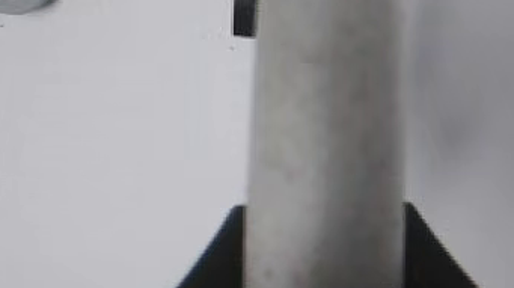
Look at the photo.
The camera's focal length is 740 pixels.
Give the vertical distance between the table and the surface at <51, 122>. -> ~0.0 cm
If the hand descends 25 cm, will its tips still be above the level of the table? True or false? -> False
